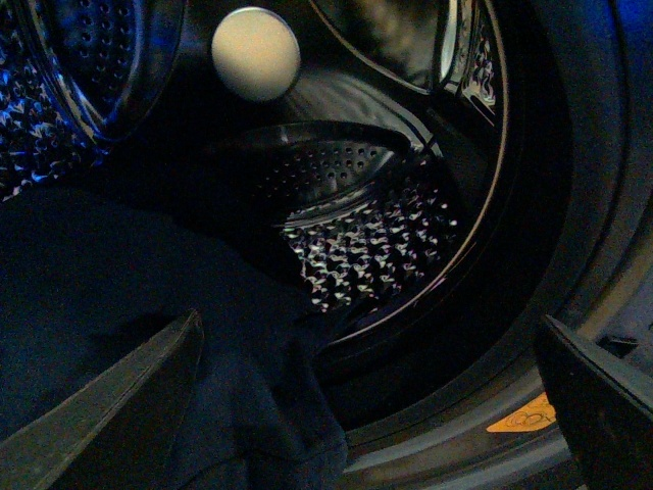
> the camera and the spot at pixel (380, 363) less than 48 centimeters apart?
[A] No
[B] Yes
B
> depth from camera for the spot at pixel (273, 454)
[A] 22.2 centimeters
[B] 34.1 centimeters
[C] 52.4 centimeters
A
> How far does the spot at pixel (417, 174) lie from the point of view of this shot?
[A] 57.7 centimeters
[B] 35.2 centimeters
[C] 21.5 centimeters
A
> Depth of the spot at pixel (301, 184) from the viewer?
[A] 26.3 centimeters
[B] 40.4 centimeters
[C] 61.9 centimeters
C
